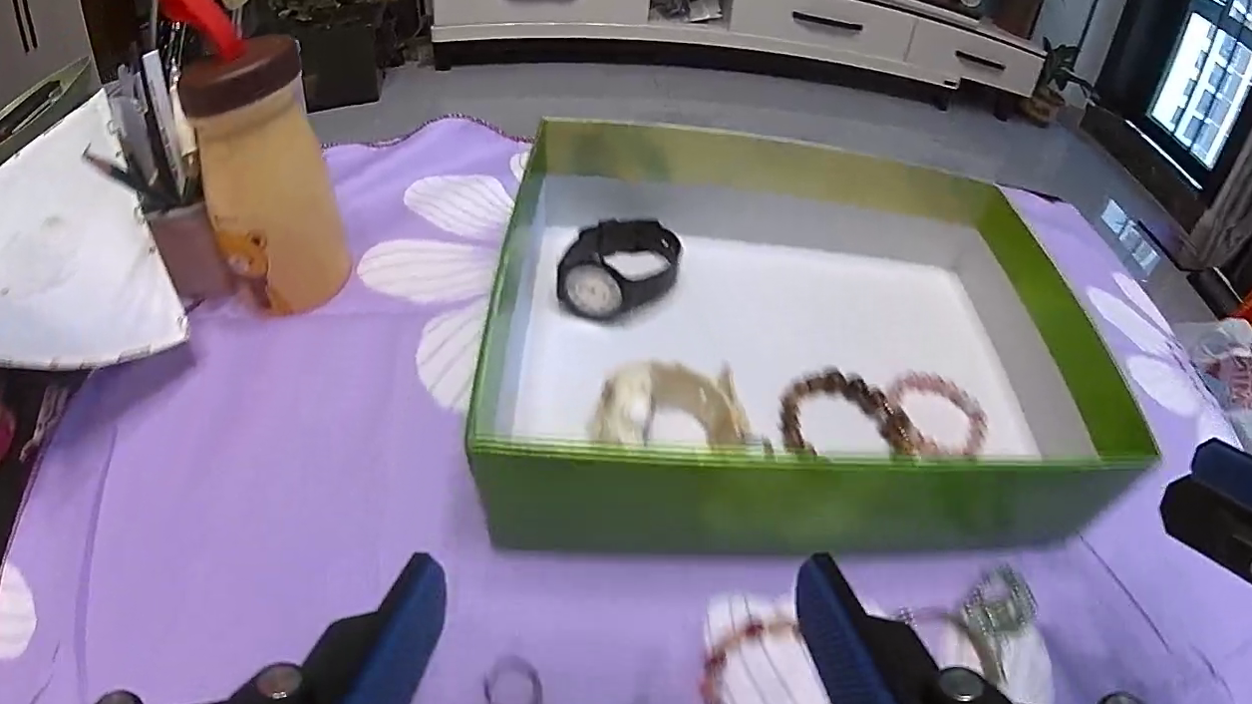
### gripper aperture needed for the black watch at pixel (593, 288) (cm)?
6.0cm

### At what distance from the camera does the pen cup at pixel (182, 234) appear (cm)?
26.1cm

### distance camera the black watch at pixel (593, 288)
[cm]
29.2cm

